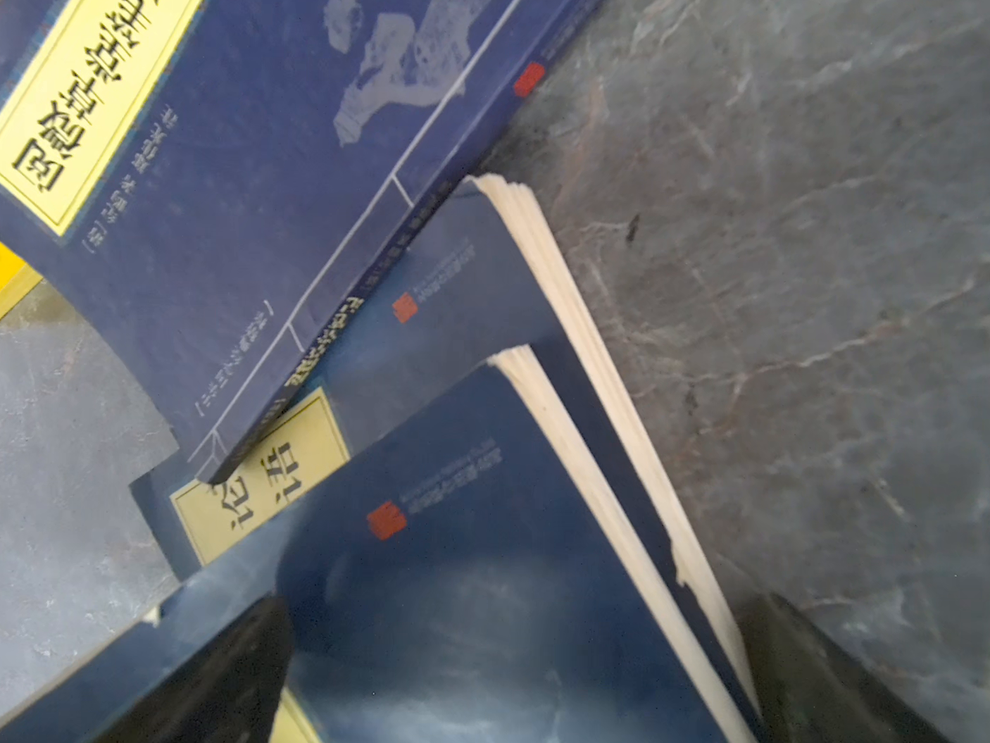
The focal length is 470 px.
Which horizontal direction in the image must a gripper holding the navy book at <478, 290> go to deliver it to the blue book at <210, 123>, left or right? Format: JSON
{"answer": "left"}
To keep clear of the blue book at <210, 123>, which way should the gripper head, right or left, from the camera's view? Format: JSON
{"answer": "right"}
